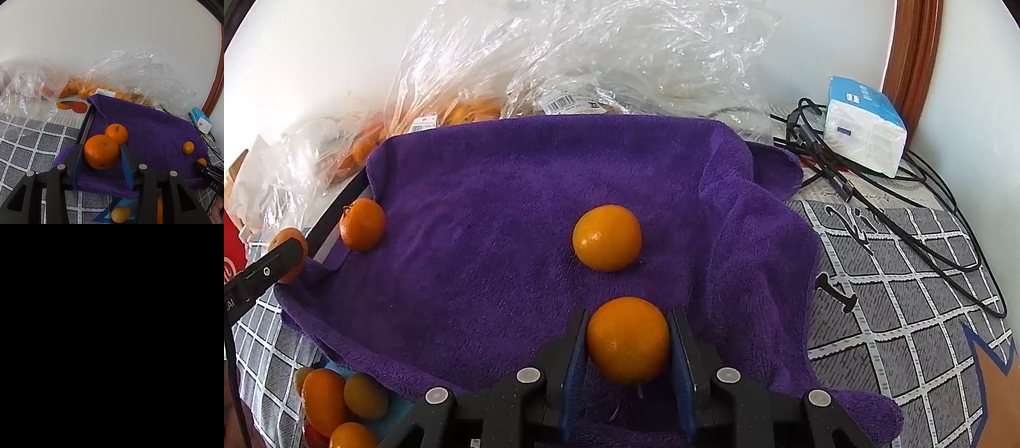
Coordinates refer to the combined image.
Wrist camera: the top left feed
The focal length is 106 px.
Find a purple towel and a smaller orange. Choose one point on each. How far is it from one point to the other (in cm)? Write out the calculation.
Purple towel: at (151, 130), depth ≈ 24.3 cm
Smaller orange: at (116, 133), depth ≈ 16.9 cm
Difference in the image plane ≈ 10.1 cm
Depth difference = 24.3 − 16.9 = 7.4 cm
Total distance = √(difference in the image plane² + depth difference²) = √(10.1² + 7.4²) = 12.5 cm
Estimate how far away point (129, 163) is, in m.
0.080
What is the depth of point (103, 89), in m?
0.299
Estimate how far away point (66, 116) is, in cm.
23.4
